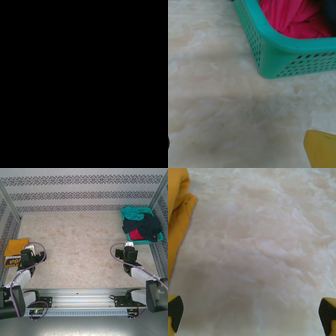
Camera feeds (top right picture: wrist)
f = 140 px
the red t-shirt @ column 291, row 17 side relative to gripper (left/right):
right
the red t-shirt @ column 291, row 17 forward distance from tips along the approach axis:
0.130 meters
